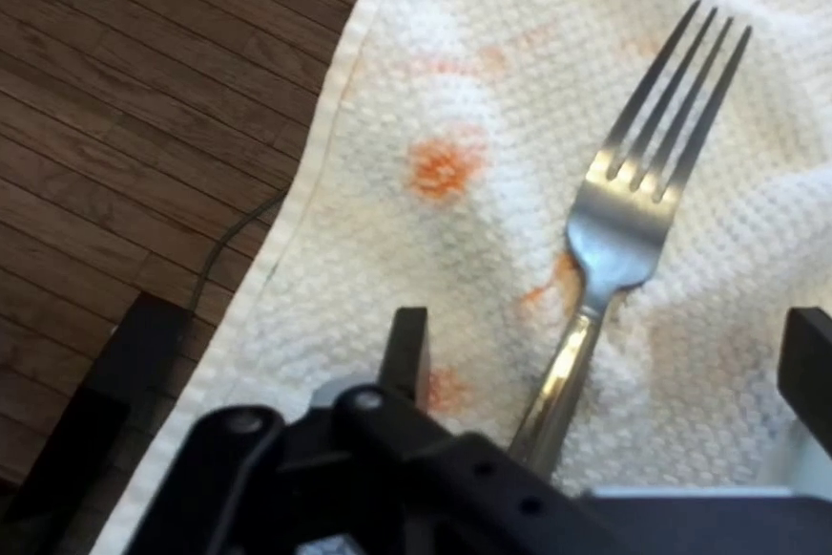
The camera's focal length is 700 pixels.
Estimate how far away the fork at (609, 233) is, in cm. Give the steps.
True span: about 2.6 cm
Edge pixels: (569, 217), (659, 254)
Span in pixels = sqrt((659 - 569)^2 + (254 - 217)^2) = 97 px
Distance from the camera = focal length * true span / span in pixels = 700 * 2.6 / 97 = 18.8 cm
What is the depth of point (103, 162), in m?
1.100
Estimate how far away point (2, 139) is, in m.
1.082
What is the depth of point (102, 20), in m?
1.150
